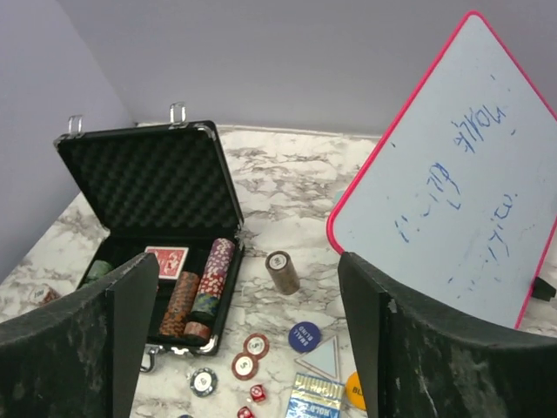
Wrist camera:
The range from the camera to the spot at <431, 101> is 46.2 centimeters.
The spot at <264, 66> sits 78.7 centimeters from the camera.
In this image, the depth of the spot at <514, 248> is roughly 50.4 centimeters.
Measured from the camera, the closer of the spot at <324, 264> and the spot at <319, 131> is the spot at <324, 264>.
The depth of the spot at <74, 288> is 71.8 centimeters.
